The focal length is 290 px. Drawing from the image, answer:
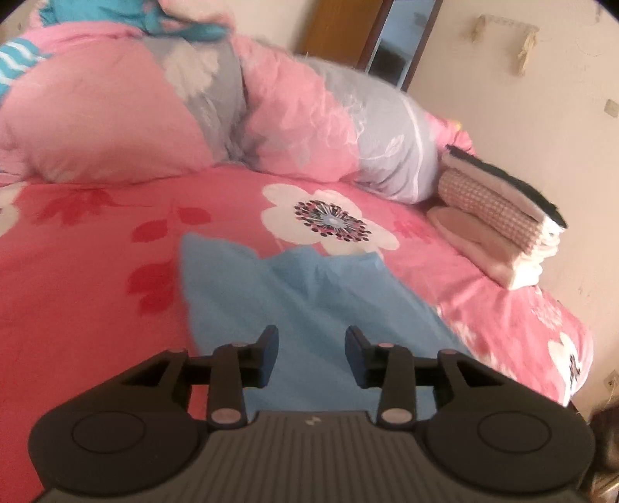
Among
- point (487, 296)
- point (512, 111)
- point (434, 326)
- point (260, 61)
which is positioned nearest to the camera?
point (434, 326)

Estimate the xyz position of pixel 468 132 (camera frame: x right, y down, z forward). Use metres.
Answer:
(0.959, -0.807, 1.438)

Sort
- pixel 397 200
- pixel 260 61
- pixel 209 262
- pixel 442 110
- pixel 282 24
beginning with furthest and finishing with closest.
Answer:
pixel 282 24, pixel 442 110, pixel 397 200, pixel 260 61, pixel 209 262

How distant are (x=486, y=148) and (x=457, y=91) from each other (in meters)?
0.46

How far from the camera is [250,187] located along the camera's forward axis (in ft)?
1.57

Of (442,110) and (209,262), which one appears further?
(442,110)

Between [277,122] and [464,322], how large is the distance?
42.7cm

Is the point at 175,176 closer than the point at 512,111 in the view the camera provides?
Yes

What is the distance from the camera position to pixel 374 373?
0.10m

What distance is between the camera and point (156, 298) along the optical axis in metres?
0.23

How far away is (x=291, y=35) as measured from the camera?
1.88 metres

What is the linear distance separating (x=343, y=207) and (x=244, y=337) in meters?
0.38

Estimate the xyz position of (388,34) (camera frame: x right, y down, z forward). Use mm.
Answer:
(744, -2222, 2047)

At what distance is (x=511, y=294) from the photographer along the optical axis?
49.6 cm

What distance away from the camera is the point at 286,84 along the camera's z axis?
0.42 metres

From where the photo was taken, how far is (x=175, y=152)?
1.265ft

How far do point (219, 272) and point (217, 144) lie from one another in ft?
0.96

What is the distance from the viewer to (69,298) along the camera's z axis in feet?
0.62

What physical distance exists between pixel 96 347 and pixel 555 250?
85.7cm

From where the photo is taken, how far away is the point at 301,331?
0.821 ft

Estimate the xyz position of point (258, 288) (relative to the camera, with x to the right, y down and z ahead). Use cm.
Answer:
(-5.1, 2.2, 27.6)

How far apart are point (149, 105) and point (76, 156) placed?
127mm

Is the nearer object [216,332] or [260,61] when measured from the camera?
[216,332]
